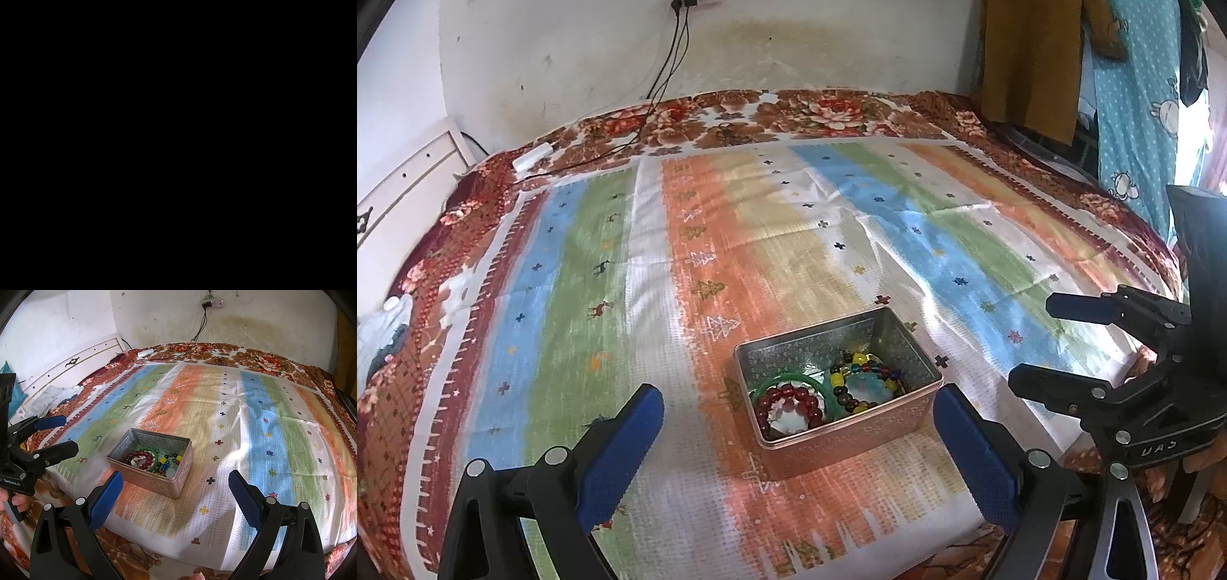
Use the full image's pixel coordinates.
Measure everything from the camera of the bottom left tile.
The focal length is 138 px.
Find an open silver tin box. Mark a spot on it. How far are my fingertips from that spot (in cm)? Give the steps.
Where the fingertips would meet: pixel (179, 474), depth ≈ 12.9 cm
Open silver tin box: pixel (156, 486), depth ≈ 21.5 cm
Forward = object depth − fingertip depth = 21.5 − 12.9 = 8.6 cm
Right of the fingertips ≈ -3.7 cm
Down from the fingertips ≈ 4.7 cm
Distance = √(forward² + right² + down²) = √(8.6² + (-3.7)² + 4.7²) = 10.5 cm
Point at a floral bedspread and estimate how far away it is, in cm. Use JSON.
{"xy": [256, 356], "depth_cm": 72.8}
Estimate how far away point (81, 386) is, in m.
0.688
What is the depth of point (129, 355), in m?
1.003
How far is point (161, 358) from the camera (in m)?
0.895
